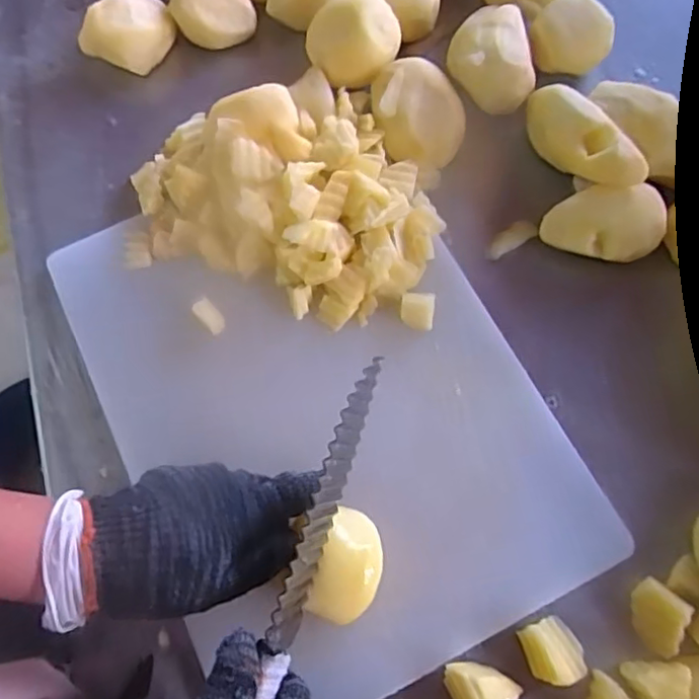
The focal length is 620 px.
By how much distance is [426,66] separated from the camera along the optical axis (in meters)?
0.451

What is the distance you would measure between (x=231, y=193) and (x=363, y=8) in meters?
0.166

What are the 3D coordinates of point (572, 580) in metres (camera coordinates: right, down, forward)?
(0.129, 0.134, 0.359)

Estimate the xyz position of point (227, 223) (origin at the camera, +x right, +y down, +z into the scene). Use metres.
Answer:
(-0.084, -0.086, 0.424)

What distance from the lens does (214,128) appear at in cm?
41.8

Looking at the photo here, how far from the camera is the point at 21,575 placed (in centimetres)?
27.6

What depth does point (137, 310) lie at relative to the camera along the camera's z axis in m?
0.435

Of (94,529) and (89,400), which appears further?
(89,400)

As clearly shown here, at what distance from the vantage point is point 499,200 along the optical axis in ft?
1.469

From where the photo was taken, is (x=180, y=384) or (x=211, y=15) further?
(x=211, y=15)

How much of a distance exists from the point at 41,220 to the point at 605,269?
0.408 m

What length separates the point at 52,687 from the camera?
30.3 centimetres

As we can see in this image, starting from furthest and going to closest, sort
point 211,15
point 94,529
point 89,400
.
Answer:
1. point 211,15
2. point 89,400
3. point 94,529

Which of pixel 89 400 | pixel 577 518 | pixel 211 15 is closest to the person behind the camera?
pixel 577 518

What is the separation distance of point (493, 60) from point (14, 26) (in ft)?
1.315

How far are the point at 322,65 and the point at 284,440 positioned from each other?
11.20 inches

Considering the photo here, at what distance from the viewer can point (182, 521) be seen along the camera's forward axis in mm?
295

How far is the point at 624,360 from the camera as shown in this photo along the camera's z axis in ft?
1.346

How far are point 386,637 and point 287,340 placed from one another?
0.635 feet

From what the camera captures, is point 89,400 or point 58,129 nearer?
point 89,400

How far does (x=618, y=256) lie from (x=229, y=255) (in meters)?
0.264

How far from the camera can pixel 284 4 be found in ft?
1.607

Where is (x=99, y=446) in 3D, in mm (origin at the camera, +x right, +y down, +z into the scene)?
(-168, 65, 417)
